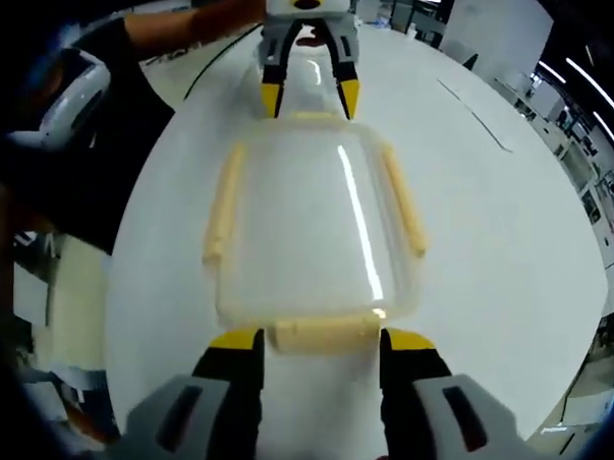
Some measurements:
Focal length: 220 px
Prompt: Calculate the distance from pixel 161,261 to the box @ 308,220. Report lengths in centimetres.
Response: 12.4 cm

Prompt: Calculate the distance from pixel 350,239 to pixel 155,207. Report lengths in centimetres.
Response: 18.2 cm

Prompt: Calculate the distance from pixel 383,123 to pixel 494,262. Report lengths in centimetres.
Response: 20.8 cm

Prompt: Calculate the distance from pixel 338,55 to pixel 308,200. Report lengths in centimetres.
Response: 16.1 cm

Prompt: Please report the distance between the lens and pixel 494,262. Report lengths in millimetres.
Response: 150 mm

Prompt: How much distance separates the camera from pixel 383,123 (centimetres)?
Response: 23.9 cm

